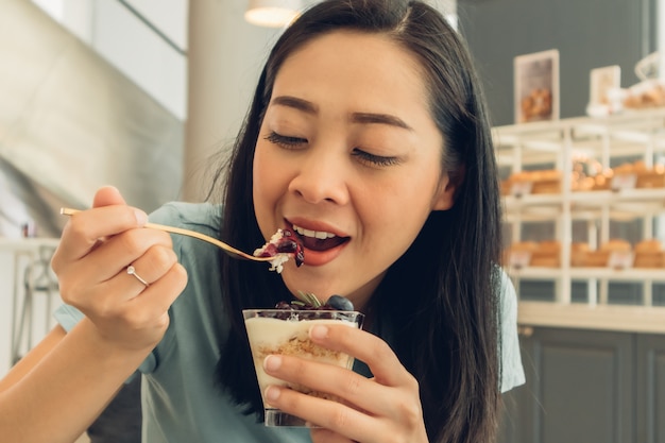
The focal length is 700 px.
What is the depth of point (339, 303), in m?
1.040
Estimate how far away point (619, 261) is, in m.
4.055
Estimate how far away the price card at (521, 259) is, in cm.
450.8
